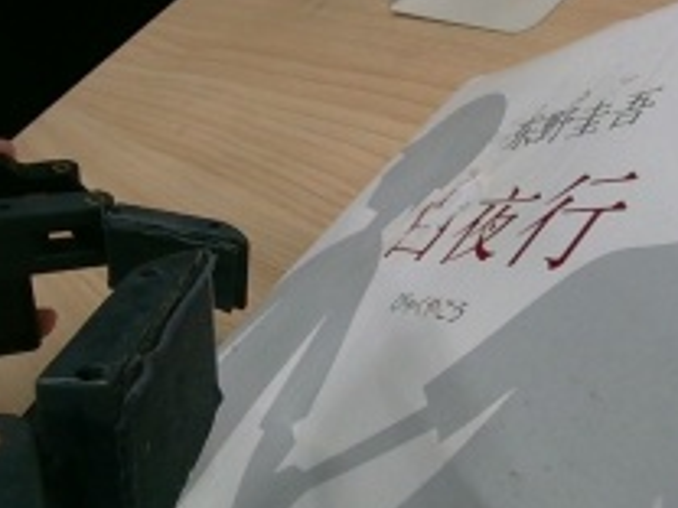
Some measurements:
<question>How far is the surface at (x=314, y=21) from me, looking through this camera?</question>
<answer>37 cm.</answer>
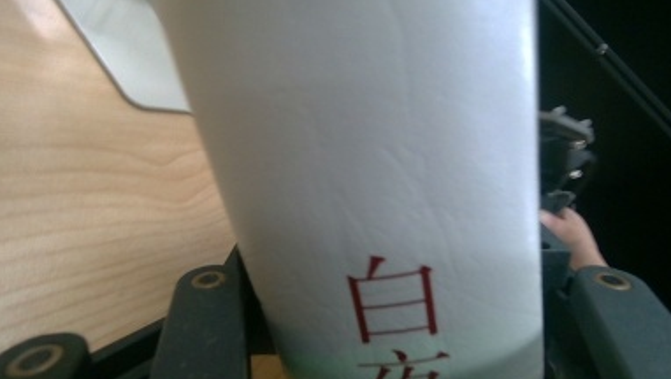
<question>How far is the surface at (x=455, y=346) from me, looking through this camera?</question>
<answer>6 cm.</answer>
